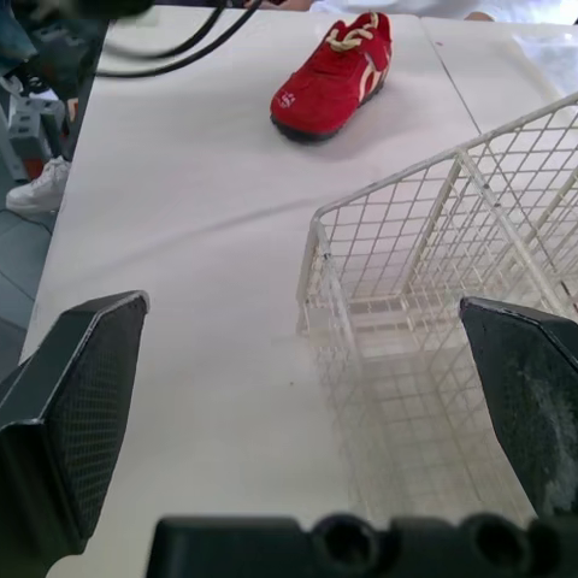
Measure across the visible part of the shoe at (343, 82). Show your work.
Real span ≈ 6.7 cm
Endpoints: (311, 55), (366, 101)
Apparent span = sqrt((366 - 311)^2 + (101 - 55)^2) = 72 px
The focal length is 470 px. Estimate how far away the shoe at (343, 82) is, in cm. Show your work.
Distance from the camera = focal length * real span / apparent span = 470 * 6.7 / 72 = 43.7 cm
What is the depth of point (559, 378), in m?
0.069
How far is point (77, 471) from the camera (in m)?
0.066
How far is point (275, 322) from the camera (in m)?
0.300
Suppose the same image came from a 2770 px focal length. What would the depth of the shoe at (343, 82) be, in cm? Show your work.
Distance from the camera = focal length * real span / apparent span = 2770 * 6.7 / 72 = 257.8 cm
